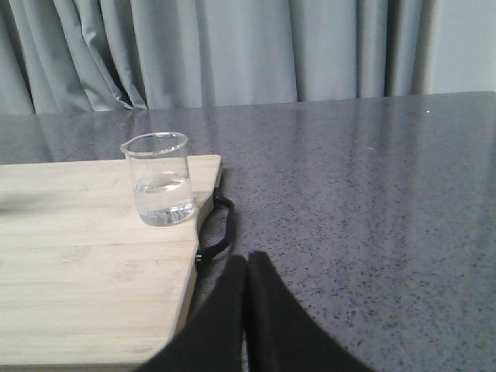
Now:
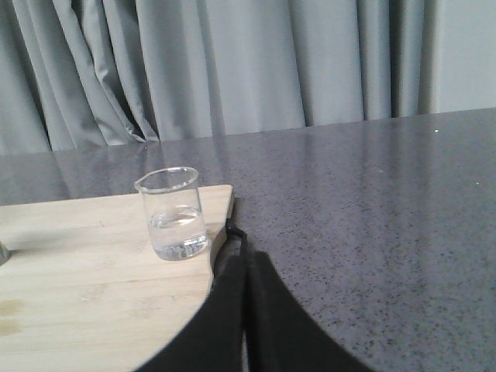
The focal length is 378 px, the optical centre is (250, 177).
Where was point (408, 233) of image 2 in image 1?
[395, 209]
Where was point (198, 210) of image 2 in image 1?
[186, 177]
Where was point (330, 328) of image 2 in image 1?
[313, 296]
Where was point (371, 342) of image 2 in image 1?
[353, 312]
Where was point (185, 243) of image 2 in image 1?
[171, 210]
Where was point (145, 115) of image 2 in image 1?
[133, 81]
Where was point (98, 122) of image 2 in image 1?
[84, 86]
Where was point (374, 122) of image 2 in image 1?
[367, 100]
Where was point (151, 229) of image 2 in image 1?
[137, 193]
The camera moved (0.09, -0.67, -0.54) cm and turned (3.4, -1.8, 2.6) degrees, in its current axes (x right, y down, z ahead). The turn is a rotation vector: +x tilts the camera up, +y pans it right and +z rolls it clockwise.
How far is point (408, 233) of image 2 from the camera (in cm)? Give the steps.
Match in image 1: (395, 209)
Lens distortion: small
With the camera's turn undone = (395, 209) rotated by (-3.4, 1.8, -2.6) degrees = (412, 225)
Parallax in y = 225 - 233 = -8 px, too small to triangulate
Estimated depth ~ 32.6 cm
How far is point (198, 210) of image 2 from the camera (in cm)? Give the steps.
Match in image 1: (186, 177)
Lens distortion: small
With the camera's turn undone = (186, 177) rotated by (-3.4, 1.8, -2.6) degrees = (199, 202)
Parallax in y = 202 - 210 = -8 px, too small to triangulate
Estimated depth ~ 29.8 cm
